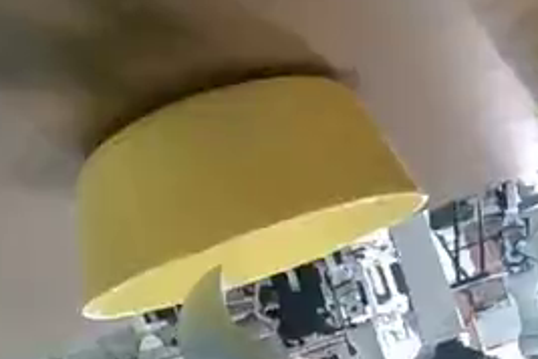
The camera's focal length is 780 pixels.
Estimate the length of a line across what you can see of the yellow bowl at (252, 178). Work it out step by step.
Actual size ≈ 9.5 cm
Opposite edges: (81, 236), (379, 136)
Size in pixels = √((379 - 81)² + (236 - 136)²) = 314 px
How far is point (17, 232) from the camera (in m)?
0.316
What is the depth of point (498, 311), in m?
5.352
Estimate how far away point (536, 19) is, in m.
0.266
